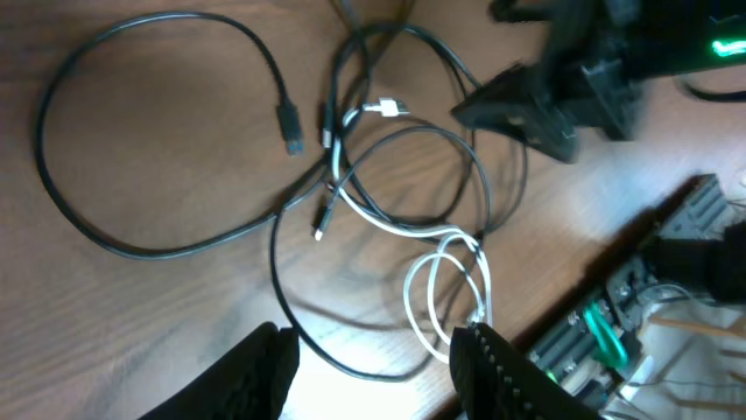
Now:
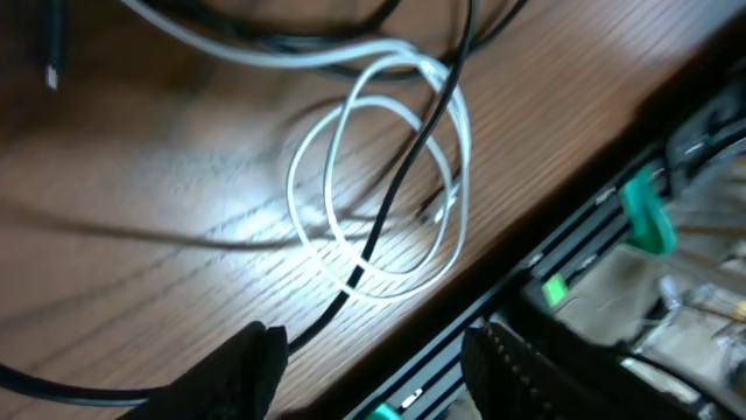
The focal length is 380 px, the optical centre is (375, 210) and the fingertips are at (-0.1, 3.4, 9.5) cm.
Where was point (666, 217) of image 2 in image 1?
[618, 340]
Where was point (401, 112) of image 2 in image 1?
[455, 261]
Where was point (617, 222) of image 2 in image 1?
[585, 340]
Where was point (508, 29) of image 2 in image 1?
[508, 221]
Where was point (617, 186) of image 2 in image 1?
[581, 314]
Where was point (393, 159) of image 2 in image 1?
[449, 287]
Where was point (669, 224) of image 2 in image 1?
[621, 345]
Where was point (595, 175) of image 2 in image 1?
[566, 307]
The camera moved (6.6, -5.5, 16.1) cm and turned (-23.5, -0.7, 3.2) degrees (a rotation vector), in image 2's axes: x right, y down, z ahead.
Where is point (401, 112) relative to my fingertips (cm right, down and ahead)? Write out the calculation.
In image 1: (455, 261)
Lens distortion: small
Without the rotation = (455, 261) rotated by (23.5, 0.7, -3.2) degrees = (461, 97)
Shift in x = 461 - 401 = 60 px
Pixels from centre = 461 - 375 = 86 px
Depth = (focal length · move right - pixels from centre · move ahead) / shift = (380 · 6.6 - 86 · 16.1) / 60 = (2508 - 1384.6) / 60 = 1123.4 / 60 = 18.7 cm
Right of the camera = (x - centre x) · depth / focal length = (401 - 375) · 18.7 / 380 = 1.3 cm
Down from the camera = (y - centre y) · depth / focal length = (112 - 210) · 18.7 / 380 = -4.8 cm
Offset = (right, down, depth) - fingertips = (1.3, -4.8, 18.7) - (-0.1, 3.4, 9.5) = (1.4, -8.2, 9.2) cm
Is that point where the fingertips would close? no
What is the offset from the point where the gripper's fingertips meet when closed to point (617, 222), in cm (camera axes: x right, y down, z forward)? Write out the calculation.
In image 1: (585, 340)
Lens distortion: small
Without the rotation = (585, 340) rotated by (23.5, 0.7, -3.2) degrees = (584, 168)
Shift in y = 168 - 222 = -54 px
Pixels from centre = 168 - 210 = -42 px
Depth = (focal length · move down - pixels from centre · move ahead) / shift = (380 · (-5.5) - (-42) · 16.1) / (-54) = (-2090 - (-676.2)) / (-54) = -1413.8 / (-54) = 26.2 cm
Right of the camera = (x - centre x) · depth / focal length = (617 - 375) · 26.2 / 380 = 16.7 cm
Down from the camera = (y - centre y) · depth / focal length = (222 - 210) · 26.2 / 380 = 0.8 cm
Offset = (right, down, depth) - fingertips = (16.7, 0.8, 26.2) - (-0.1, 3.4, 9.5) = (16.8, -2.6, 16.7) cm
Is that point where the fingertips would close? no
